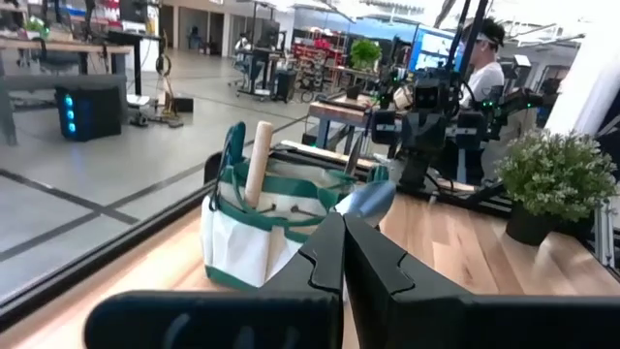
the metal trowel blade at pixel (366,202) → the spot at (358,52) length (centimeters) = 232.2
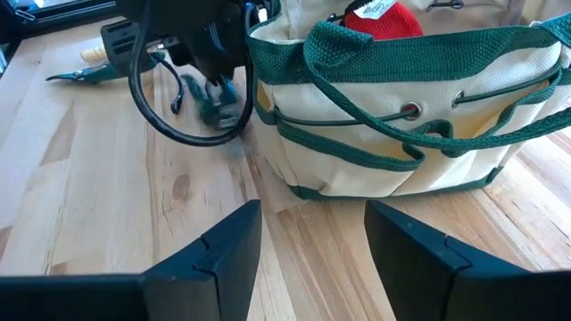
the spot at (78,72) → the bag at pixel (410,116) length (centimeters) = 44.5
